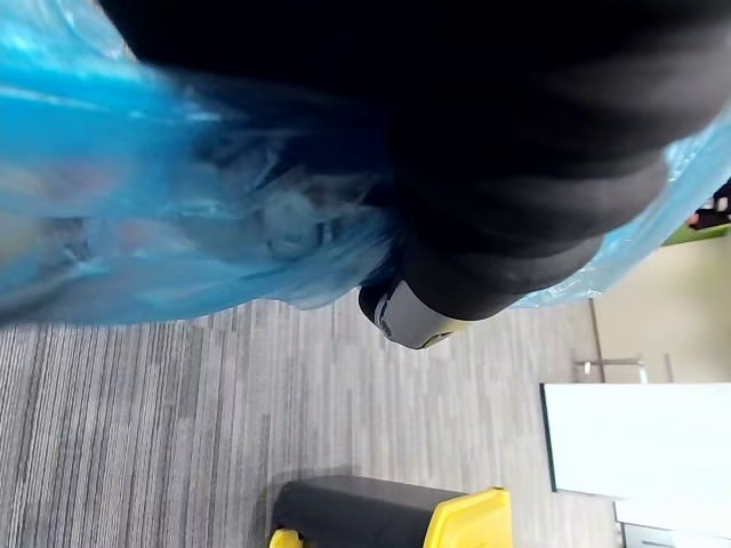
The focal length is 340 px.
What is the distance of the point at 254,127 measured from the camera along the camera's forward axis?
6.3 centimetres

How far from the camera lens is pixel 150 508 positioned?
2.031ft

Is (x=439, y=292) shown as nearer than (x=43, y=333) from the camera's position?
Yes

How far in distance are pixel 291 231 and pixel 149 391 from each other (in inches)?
28.14

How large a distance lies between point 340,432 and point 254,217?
103.6 centimetres

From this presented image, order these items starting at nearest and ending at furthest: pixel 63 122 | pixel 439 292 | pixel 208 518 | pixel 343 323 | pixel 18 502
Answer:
1. pixel 63 122
2. pixel 439 292
3. pixel 18 502
4. pixel 208 518
5. pixel 343 323

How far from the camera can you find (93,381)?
1.890 ft

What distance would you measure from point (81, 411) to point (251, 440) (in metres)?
0.331

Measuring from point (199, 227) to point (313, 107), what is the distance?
37 mm

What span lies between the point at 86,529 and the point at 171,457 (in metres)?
0.149

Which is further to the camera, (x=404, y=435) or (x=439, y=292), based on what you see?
(x=404, y=435)

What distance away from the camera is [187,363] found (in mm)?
694

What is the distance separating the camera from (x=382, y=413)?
1.174 m

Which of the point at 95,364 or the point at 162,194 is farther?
the point at 95,364

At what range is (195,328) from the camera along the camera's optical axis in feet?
2.343

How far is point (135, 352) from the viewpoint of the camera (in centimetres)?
62.9

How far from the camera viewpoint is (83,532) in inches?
21.42

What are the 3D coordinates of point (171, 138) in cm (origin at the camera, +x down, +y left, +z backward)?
(-2.6, 3.6, -6.1)

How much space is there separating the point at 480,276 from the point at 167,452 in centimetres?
77.4

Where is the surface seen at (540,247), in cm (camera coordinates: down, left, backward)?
(-0.8, -3.4, -7.0)

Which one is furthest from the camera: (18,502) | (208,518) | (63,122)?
(208,518)

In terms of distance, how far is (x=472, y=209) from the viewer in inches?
2.56

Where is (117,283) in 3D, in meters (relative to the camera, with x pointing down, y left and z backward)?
(0.000, 0.066, -0.089)
